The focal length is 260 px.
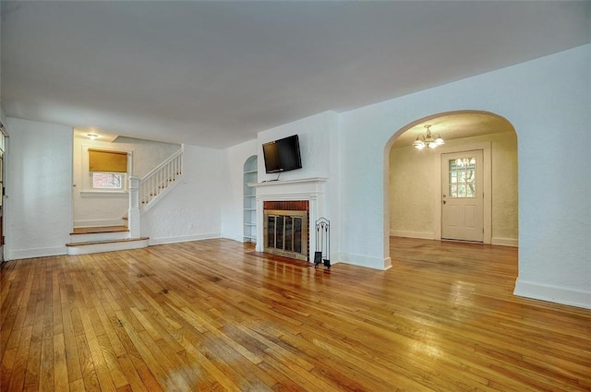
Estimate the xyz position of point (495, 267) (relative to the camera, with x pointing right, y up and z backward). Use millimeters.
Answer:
(3063, -1104, -3971)

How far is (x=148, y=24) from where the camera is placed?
2.13m

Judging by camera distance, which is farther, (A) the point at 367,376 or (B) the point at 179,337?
(B) the point at 179,337

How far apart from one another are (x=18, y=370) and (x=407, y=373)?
2.43 m

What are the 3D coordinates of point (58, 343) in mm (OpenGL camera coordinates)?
(-1783, -1112, -1951)

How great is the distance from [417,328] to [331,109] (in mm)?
3322

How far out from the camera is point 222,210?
755cm

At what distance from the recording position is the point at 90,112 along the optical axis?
4363mm

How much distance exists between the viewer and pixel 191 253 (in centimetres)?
529

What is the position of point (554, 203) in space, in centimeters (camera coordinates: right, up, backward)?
(268, -8, -268)

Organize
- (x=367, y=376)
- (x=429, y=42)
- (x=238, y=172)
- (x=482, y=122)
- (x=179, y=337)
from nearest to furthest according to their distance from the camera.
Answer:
(x=367, y=376) → (x=179, y=337) → (x=429, y=42) → (x=482, y=122) → (x=238, y=172)

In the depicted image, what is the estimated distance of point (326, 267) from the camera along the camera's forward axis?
13.4ft

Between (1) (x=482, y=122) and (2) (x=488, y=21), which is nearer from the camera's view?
(2) (x=488, y=21)

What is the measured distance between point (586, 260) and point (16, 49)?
5865 millimetres

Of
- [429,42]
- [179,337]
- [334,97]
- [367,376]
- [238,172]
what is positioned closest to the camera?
[367,376]

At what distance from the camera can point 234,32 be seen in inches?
88.4

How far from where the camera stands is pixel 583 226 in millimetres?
2537

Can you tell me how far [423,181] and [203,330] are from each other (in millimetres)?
6626

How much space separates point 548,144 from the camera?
2.71 meters

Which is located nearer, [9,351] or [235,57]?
[9,351]

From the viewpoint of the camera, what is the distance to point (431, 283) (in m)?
3.29

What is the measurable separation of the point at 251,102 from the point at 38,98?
3030 mm

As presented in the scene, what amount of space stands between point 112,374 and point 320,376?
1.27 m
